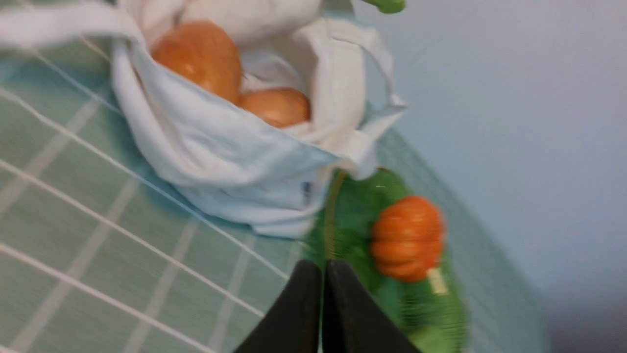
Q1. Distance between the spot at column 7, row 27 and the spot at column 506, row 118 please
Give it in centimetres. No need to be exact.
A1. 58

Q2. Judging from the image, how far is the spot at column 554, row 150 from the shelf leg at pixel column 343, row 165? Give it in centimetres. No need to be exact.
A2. not in frame

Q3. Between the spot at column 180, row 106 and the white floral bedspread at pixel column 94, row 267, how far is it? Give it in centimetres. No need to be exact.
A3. can't see any white floral bedspread

Q4. Does this frame include the bag? Return a boolean.
A4. true

